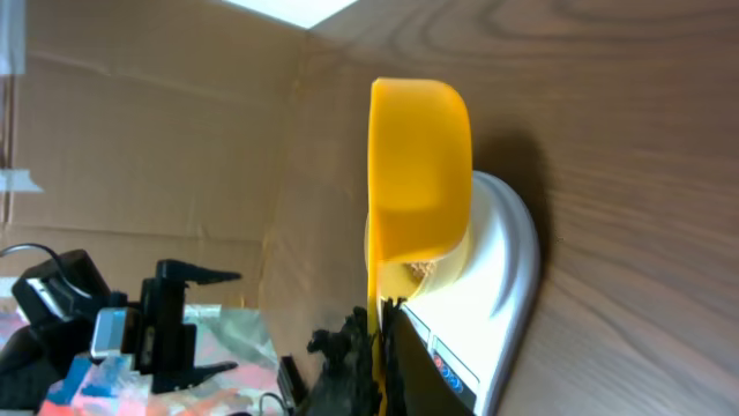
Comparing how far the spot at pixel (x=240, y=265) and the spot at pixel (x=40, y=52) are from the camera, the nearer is the spot at pixel (x=40, y=52).
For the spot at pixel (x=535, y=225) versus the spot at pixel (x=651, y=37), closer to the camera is the spot at pixel (x=651, y=37).
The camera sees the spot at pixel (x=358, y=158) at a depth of 61.4 centimetres.
